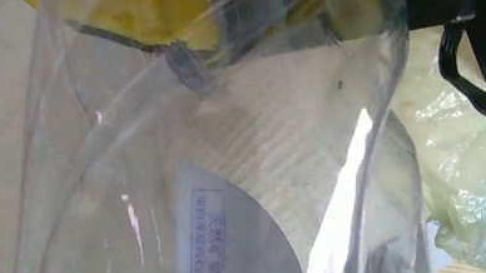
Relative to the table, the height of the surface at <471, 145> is 0.27 meters.
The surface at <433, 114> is 0.26 meters above the table.
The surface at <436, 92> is 0.27 meters above the table.
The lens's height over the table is 0.35 meters.
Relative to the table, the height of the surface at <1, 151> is 0.00 meters.
